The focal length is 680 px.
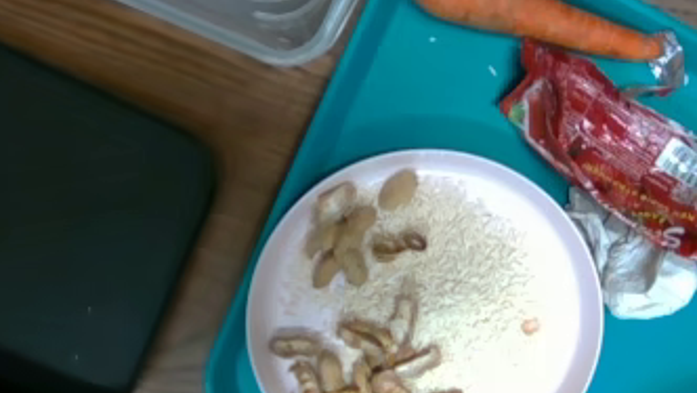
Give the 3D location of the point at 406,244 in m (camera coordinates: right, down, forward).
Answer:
(0.031, 0.026, 0.356)

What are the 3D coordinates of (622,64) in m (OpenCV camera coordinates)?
(0.141, -0.068, 0.345)

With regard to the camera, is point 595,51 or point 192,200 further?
point 192,200

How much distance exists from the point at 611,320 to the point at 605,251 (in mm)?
52

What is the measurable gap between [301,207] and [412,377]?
0.11m

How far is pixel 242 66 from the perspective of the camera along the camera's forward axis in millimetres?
361

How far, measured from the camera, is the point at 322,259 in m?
0.36

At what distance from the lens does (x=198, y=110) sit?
365 millimetres

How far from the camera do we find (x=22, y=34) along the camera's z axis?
0.37 meters

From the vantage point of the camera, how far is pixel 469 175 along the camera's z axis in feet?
1.15

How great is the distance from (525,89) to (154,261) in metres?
0.21

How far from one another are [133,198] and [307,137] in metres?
0.10

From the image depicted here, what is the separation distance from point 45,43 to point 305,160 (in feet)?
0.47

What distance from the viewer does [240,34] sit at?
13.88 inches

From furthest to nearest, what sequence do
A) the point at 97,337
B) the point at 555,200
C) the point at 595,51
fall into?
the point at 97,337 > the point at 555,200 > the point at 595,51

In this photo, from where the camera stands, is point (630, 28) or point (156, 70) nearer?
point (630, 28)

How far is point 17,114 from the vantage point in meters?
0.37

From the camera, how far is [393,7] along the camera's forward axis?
34.5 centimetres

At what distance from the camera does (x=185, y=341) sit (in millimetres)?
381

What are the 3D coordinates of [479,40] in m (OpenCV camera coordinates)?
(0.067, -0.078, 0.349)

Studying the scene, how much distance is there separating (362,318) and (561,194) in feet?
0.41

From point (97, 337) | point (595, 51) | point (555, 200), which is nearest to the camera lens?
point (595, 51)

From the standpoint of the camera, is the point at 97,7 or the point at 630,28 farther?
the point at 97,7
